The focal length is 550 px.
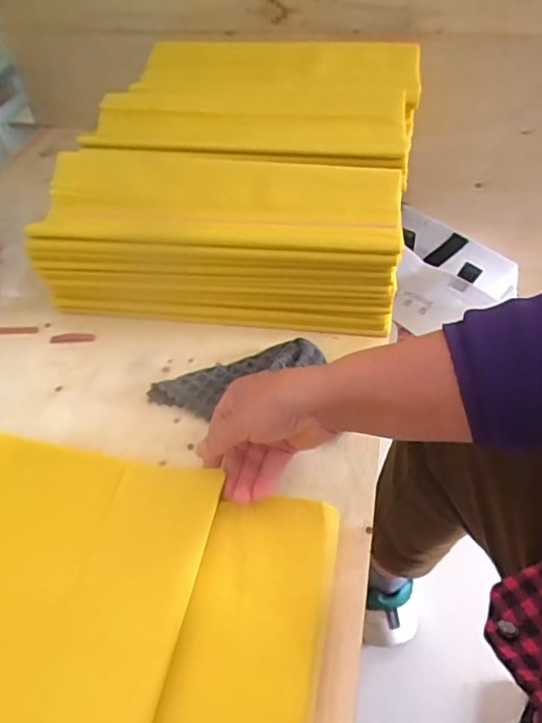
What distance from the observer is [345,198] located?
55.0cm

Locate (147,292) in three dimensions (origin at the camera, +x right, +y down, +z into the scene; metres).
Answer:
(-0.130, -0.073, 0.579)

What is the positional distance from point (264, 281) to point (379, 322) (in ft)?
0.412

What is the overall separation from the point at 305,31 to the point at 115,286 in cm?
52.2

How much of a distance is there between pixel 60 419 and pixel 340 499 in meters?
0.270

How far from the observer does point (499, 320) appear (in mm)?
351

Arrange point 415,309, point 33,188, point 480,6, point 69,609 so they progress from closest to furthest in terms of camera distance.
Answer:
point 69,609 → point 480,6 → point 33,188 → point 415,309

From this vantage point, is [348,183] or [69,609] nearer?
[69,609]

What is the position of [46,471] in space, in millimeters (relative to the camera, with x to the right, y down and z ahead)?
(-183, 89, 446)

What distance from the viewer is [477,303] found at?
896mm

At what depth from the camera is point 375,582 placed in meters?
0.717

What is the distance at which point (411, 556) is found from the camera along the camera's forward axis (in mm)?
626

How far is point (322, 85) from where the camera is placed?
67.1 centimetres

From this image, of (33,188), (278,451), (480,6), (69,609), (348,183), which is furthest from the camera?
(33,188)

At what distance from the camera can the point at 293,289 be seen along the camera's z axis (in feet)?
1.787

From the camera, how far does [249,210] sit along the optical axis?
550mm

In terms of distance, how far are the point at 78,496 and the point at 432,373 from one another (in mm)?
284

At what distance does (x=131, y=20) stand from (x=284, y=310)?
634 millimetres

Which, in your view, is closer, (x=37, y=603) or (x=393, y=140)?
(x=37, y=603)

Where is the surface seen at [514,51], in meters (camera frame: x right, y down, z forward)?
(0.339, -0.431, 0.763)

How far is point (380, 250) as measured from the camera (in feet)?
1.629

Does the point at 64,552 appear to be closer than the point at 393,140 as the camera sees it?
Yes

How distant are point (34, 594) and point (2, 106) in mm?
929
